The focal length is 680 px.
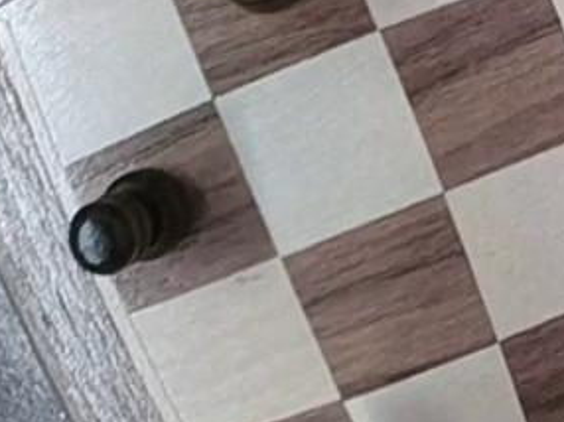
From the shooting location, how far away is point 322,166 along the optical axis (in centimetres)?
11.6

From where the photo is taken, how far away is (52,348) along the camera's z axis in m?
0.13

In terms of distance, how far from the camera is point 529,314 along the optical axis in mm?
116

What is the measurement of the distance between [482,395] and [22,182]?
0.312 ft

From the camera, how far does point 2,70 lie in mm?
119

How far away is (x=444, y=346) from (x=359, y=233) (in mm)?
26

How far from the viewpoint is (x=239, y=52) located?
4.48 inches

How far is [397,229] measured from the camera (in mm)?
116

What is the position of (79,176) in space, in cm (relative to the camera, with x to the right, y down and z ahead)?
(-3.7, -0.6, 12.0)

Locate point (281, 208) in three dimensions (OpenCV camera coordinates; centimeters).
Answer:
(0.0, -0.1, 11.7)

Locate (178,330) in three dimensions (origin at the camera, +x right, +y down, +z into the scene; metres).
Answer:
(-0.019, 0.022, 0.123)

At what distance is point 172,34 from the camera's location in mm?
114

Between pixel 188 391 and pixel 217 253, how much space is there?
0.03 meters

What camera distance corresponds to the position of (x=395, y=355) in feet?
0.39

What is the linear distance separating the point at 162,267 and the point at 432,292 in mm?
49

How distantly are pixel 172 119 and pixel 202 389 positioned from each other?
5.0cm

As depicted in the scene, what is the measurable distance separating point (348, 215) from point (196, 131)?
0.099 feet

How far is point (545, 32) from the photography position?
108 mm

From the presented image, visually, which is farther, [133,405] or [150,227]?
[133,405]
